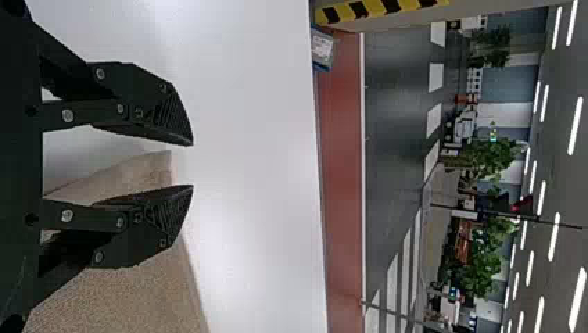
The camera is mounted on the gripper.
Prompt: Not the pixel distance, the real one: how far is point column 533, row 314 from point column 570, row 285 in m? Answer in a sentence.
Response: I'd say 2.77 metres.

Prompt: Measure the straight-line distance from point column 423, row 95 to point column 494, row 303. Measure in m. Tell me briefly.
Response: Roughly 9.67 metres in a straight line.

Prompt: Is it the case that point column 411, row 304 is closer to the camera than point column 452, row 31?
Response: yes

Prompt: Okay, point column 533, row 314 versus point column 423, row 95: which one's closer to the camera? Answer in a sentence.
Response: Point column 423, row 95 is in front.

